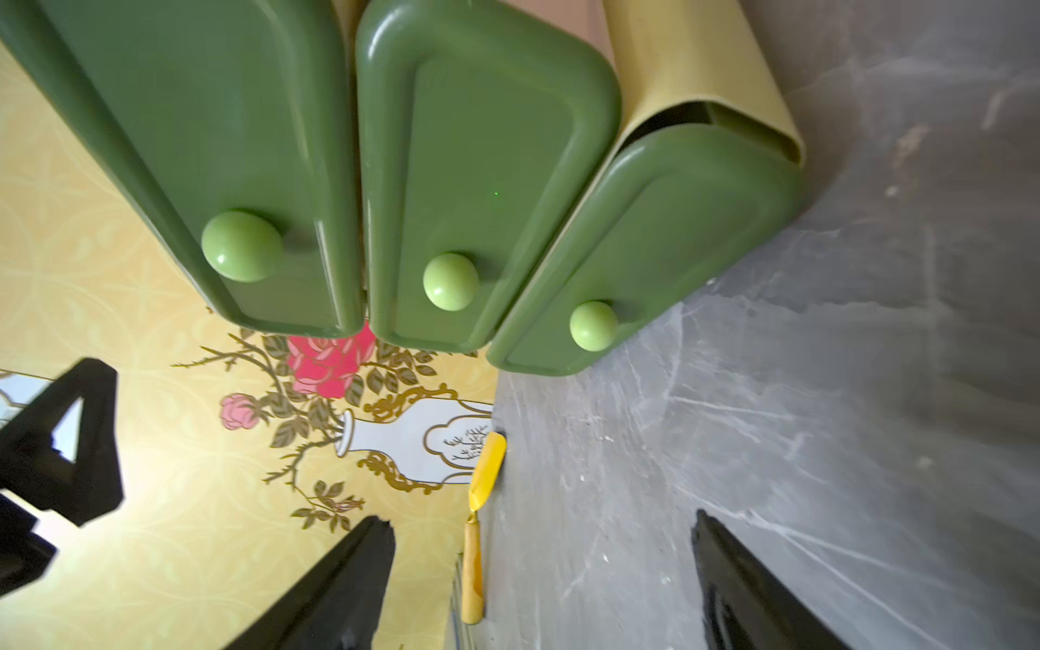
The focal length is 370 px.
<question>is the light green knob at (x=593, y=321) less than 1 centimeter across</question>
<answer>no</answer>
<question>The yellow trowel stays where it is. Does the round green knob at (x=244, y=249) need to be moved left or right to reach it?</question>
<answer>right</answer>
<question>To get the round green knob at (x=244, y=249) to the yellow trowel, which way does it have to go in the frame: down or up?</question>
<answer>down</answer>
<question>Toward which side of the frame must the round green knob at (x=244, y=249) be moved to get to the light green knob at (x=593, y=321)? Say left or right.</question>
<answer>right</answer>
